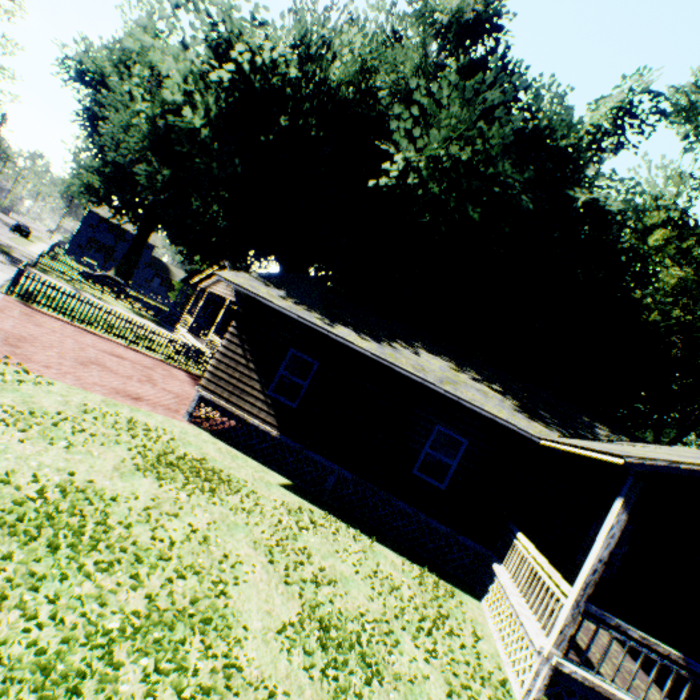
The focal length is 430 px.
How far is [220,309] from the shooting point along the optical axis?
4316 cm

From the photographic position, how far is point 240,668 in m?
4.77

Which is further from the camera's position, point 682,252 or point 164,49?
point 164,49

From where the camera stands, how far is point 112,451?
28.6 feet

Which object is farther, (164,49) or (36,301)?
(164,49)

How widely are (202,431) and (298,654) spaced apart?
8.73 metres

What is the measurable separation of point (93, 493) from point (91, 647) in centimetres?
326

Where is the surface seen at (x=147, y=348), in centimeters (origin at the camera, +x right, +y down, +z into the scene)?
(-1005, -3, 2139)

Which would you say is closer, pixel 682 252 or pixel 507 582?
pixel 507 582

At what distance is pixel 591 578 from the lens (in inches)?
270

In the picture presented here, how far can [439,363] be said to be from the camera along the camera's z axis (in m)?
13.6

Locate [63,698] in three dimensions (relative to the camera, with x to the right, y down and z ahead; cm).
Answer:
(-246, 299, 359)

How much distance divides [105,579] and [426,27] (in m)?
25.8

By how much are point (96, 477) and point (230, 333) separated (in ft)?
22.3

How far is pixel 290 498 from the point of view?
11.3 meters

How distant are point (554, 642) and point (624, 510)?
2.48 metres

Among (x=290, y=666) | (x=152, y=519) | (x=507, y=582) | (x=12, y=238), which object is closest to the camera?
(x=290, y=666)

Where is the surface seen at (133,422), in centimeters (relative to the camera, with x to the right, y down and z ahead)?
(-540, 185, 1072)

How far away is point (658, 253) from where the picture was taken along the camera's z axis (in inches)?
841

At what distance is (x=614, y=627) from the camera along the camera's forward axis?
1070 cm

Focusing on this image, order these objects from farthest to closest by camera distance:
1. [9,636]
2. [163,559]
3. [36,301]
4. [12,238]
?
[12,238] → [36,301] → [163,559] → [9,636]

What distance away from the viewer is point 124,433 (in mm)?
9988

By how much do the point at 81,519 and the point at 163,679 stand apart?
2.76 meters
